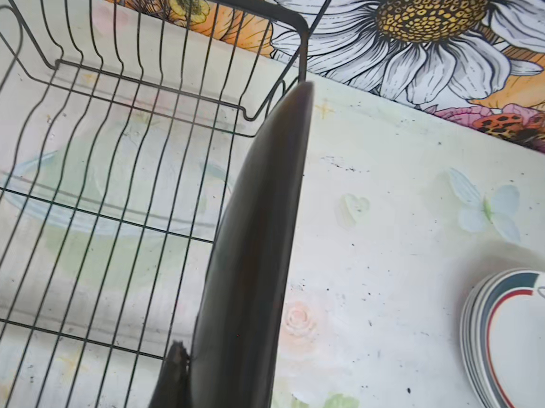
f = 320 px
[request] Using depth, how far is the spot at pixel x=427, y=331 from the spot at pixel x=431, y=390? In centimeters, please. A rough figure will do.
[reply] 6 centimeters
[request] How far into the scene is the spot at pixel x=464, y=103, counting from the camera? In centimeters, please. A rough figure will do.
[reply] 52 centimeters
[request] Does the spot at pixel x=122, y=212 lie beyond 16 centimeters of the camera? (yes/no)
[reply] yes
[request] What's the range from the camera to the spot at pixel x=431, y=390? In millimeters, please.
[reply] 417 millimeters
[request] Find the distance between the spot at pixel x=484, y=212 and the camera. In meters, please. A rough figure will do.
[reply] 0.51 meters
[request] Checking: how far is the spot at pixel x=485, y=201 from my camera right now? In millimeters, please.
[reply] 515 millimeters
